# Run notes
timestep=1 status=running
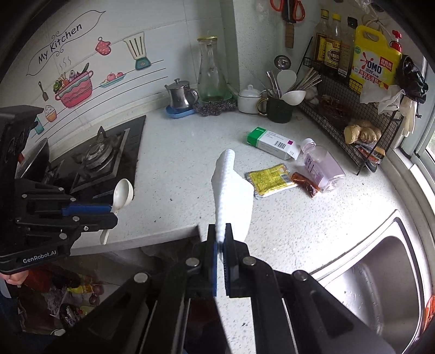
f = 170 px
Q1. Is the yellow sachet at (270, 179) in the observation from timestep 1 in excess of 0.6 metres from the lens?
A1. no

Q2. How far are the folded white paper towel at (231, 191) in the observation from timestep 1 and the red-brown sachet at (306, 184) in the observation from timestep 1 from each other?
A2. About 0.249 metres, straight-line.

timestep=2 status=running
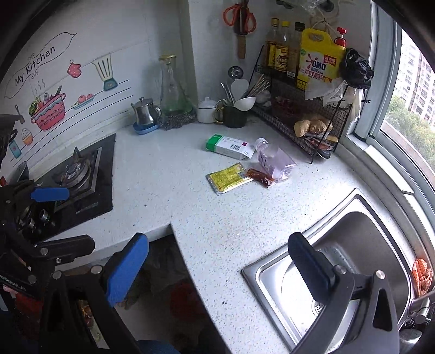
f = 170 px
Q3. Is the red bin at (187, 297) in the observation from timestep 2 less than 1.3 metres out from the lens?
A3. yes

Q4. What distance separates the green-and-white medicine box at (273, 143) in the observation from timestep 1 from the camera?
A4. Maybe 0.369 metres.

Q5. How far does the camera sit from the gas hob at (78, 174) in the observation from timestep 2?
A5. 0.384 metres.

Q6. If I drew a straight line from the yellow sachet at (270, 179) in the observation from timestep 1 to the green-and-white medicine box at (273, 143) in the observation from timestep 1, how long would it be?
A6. It's about 0.101 metres.

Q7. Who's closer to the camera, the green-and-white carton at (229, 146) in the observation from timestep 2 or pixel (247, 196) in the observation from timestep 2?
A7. It's pixel (247, 196) in the observation from timestep 2.

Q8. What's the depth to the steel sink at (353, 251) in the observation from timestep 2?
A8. I'd say 0.257 metres.

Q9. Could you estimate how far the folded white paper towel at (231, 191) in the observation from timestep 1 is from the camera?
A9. Depth: 0.129 metres.

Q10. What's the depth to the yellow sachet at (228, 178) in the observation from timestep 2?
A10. 0.391 metres from the camera.

